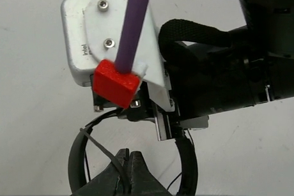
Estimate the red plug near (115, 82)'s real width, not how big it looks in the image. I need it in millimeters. 18mm.
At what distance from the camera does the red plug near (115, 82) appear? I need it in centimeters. 9.9cm.
